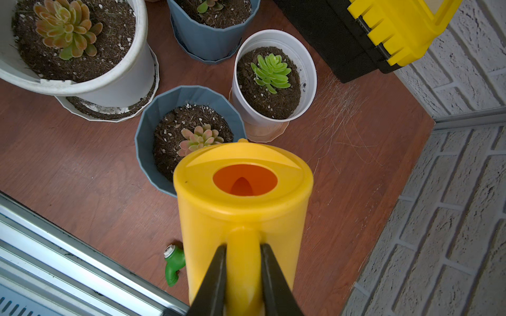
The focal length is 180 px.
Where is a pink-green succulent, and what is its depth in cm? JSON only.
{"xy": [204, 137], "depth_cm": 25.3}
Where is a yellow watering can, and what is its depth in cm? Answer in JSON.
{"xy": [232, 208], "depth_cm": 7.3}
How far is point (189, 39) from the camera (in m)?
0.271
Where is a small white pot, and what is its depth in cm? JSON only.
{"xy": [278, 38], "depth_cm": 27.2}
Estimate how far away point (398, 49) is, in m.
0.282
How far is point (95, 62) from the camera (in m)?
0.225
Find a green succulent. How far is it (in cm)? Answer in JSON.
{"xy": [271, 74], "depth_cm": 27.1}
